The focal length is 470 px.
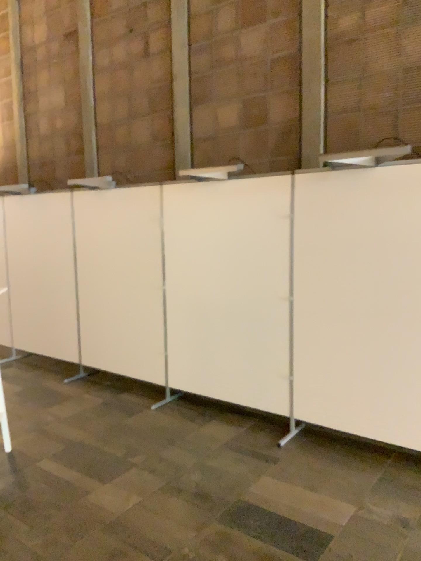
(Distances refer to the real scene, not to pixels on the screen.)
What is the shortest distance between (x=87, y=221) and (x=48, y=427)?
1980mm

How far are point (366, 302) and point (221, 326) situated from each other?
3.95 ft

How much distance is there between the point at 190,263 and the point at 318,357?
1295 mm

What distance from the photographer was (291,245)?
3391 millimetres

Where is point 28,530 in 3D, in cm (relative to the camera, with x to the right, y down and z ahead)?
(-95, 135, 249)

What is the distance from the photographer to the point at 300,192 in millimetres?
3324

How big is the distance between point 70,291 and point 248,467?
2745 mm

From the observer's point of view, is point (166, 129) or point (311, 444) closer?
point (311, 444)

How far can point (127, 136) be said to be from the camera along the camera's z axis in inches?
179

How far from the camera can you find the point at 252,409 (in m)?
3.84

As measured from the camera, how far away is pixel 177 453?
3.27 metres

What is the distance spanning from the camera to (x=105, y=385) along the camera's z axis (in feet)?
15.1

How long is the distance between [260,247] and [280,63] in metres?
1.39

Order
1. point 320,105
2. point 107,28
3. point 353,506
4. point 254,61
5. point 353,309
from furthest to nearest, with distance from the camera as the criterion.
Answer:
point 107,28 → point 254,61 → point 320,105 → point 353,309 → point 353,506

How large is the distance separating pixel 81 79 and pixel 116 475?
3912 millimetres

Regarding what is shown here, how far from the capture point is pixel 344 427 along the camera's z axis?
3.29 meters

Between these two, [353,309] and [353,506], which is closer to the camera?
[353,506]

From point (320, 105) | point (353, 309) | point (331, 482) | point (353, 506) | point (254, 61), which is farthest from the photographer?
point (254, 61)

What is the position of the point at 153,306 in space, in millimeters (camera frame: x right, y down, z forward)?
(-506, 293, 4254)

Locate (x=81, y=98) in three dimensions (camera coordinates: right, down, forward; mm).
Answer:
(-1349, -1847, 4957)

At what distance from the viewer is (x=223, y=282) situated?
3.77 metres

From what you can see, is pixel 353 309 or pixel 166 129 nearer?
pixel 353 309

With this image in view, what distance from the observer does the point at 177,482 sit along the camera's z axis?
2.92m
